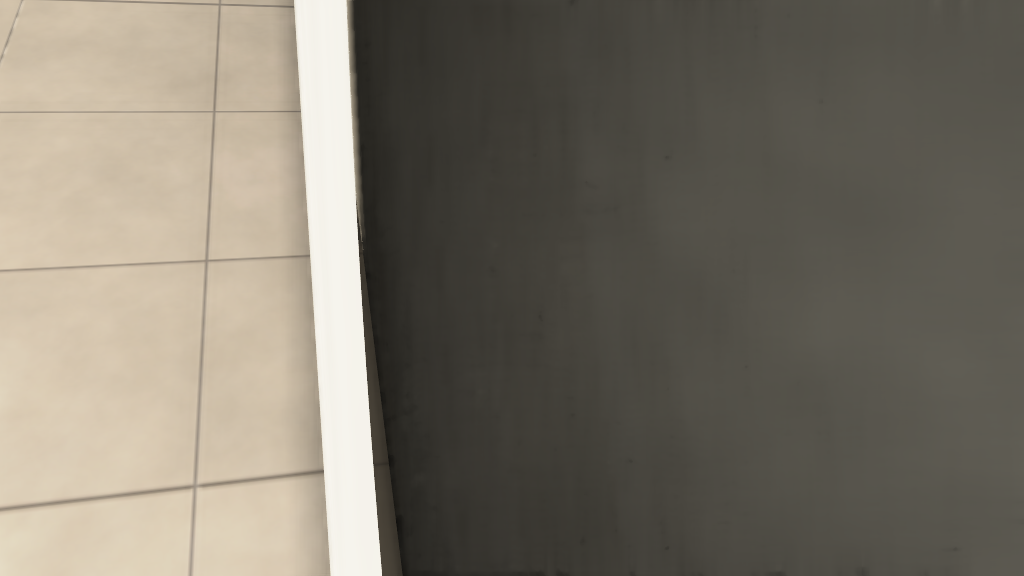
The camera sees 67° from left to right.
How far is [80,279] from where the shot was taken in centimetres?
95.2

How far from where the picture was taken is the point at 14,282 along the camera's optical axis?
3.064ft

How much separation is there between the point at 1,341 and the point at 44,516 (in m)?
0.238

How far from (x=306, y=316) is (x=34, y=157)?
0.478 metres

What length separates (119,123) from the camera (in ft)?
3.772

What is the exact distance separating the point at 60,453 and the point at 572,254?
30.91 inches

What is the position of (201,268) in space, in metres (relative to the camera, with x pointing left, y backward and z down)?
(0.401, -0.992, -0.025)

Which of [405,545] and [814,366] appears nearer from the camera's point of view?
[814,366]

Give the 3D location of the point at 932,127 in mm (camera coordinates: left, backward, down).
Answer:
(-49, -90, -19)

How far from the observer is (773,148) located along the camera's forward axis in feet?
0.395

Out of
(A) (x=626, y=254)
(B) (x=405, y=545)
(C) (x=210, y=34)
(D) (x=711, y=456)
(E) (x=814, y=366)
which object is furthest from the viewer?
(C) (x=210, y=34)

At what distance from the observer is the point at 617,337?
187 millimetres

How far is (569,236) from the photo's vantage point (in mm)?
217

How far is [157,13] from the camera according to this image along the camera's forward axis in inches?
53.23

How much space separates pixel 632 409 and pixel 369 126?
70.4 centimetres

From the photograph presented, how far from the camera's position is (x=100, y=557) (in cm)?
74.1

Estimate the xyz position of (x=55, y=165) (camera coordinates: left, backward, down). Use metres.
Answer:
(0.637, -1.073, -0.171)

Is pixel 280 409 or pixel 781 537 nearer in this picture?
pixel 781 537

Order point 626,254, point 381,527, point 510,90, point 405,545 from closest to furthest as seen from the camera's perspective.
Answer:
point 626,254 < point 510,90 < point 405,545 < point 381,527

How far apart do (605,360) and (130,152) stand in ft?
3.622

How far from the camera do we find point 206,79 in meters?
1.251

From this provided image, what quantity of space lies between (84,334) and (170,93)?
1.573 feet
